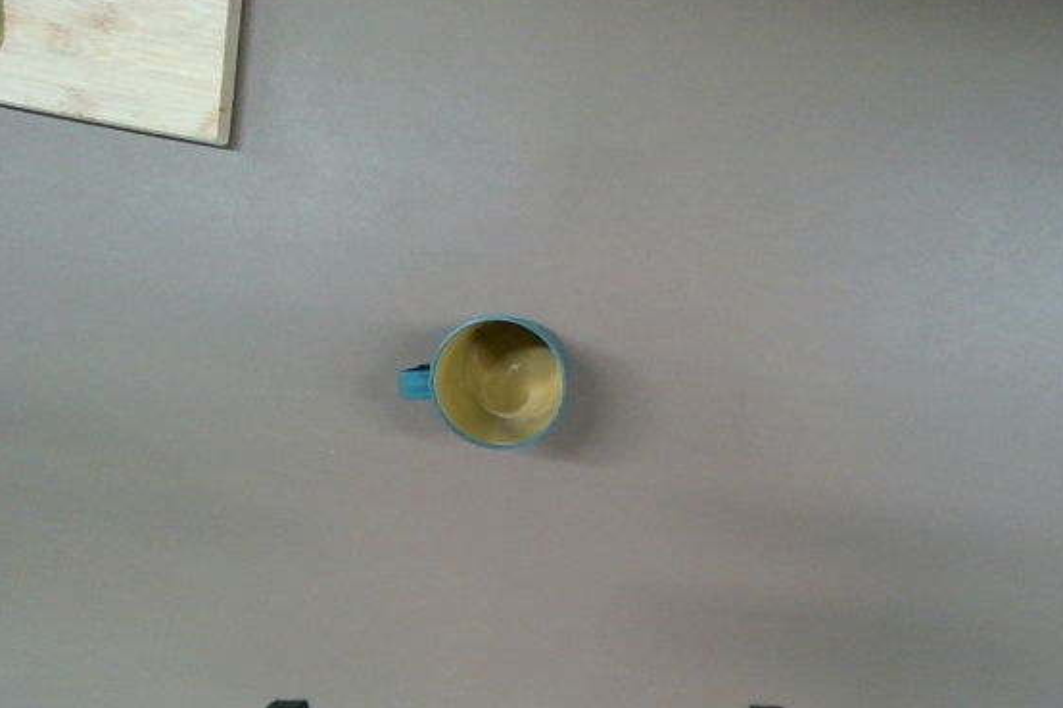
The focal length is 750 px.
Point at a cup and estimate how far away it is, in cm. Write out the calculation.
Location: (497, 382)
Opposite edges: (444, 342), (556, 419)
Apparent size = √((556 - 444)² + (419 - 342)²) = 136 px
Actual size ≈ 9.7 cm
Depth = focal length × actual size / apparent size = 750 × 9.7 / 136 = 53.5 cm
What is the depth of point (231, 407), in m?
0.565
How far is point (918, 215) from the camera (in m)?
0.522
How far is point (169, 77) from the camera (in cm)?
50.9
